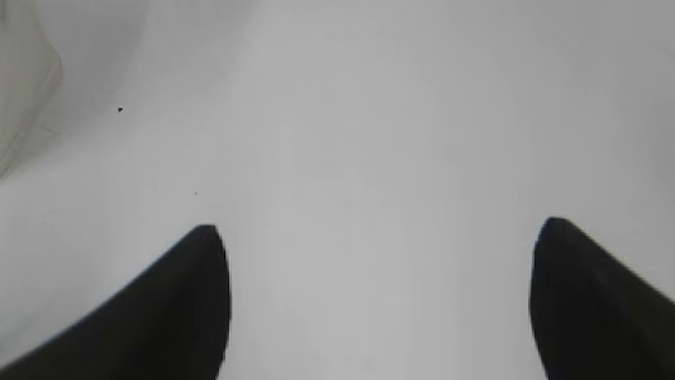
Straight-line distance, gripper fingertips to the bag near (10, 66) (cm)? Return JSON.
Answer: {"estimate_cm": 33.0}
